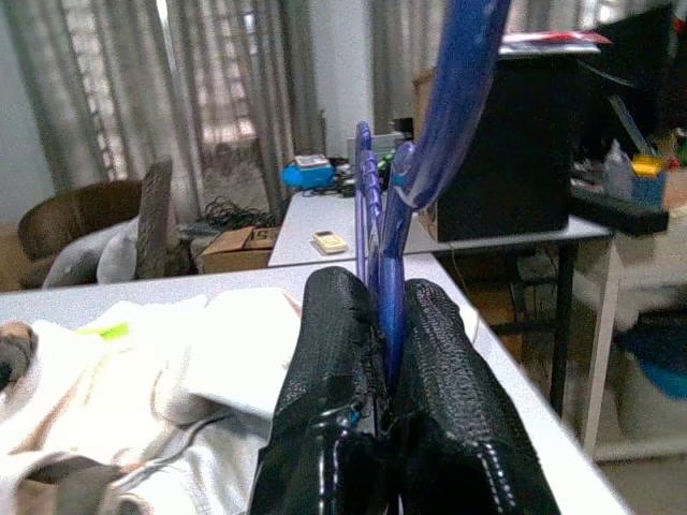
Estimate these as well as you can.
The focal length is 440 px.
Is the surface at <429, 268> or the surface at <586, 148> the nearer one?
Answer:
The surface at <429, 268>.
If I'm looking through this camera, how far away is the surface at <546, 134>?
Answer:
34.3 inches.
Has the surface at <91, 358> got more than 10 inches of space between it and the camera? Answer yes or no.
Answer:
Yes.
